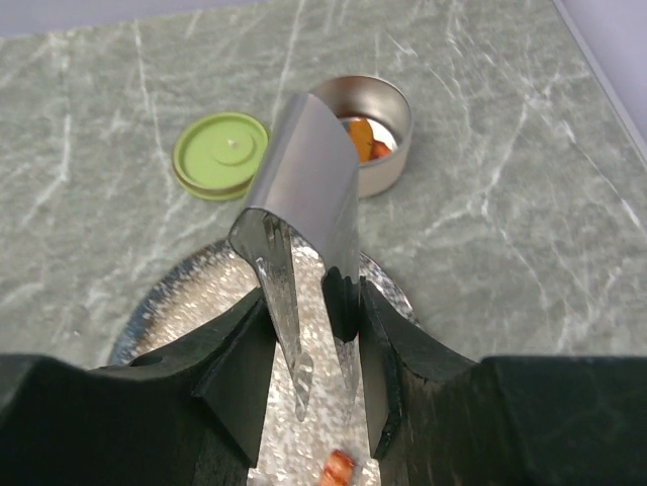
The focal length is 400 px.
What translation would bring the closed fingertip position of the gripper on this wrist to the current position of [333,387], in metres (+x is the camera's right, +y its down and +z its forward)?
(0.007, 0.103, 0.180)

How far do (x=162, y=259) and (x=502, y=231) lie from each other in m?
0.34

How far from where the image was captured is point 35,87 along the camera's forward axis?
512mm

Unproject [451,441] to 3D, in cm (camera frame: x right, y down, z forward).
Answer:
(1.4, 2.3, 4.4)

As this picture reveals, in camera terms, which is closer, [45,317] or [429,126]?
[45,317]

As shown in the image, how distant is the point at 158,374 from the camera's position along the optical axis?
64mm

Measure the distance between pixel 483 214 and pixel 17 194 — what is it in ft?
1.67

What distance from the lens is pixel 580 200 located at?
15.78 inches

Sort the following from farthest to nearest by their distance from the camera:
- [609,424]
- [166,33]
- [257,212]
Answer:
[166,33] > [257,212] > [609,424]

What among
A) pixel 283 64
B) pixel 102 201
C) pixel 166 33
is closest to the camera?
pixel 102 201

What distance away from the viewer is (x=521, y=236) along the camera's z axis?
15.25 inches

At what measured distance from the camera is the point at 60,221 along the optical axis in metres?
0.42

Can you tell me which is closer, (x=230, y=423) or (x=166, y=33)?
(x=230, y=423)

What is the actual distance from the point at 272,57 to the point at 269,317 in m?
0.47

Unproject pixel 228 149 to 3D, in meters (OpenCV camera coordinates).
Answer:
(-0.112, -0.100, 0.436)

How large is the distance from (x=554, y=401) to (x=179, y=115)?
51.5 centimetres

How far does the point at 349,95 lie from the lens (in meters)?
0.42

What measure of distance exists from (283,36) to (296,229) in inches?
19.90

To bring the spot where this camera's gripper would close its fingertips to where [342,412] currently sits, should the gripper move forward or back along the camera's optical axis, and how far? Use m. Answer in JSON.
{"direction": "forward", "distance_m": 0.171}

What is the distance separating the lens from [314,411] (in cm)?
32.2

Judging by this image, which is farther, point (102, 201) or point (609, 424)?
point (102, 201)

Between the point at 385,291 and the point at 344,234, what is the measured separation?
0.796 ft

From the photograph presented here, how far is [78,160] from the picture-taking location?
17.98 inches

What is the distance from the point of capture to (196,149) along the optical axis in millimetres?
441

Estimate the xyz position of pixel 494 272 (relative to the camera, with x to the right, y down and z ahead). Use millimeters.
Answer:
(154, 30, 373)

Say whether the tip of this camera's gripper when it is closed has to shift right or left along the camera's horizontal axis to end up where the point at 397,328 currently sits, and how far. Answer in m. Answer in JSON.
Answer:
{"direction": "right", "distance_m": 0.021}

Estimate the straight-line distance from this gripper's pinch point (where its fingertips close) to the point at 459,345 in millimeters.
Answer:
242
